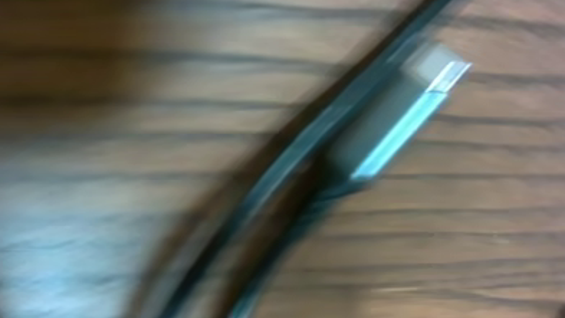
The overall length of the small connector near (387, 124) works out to 34 millimetres.
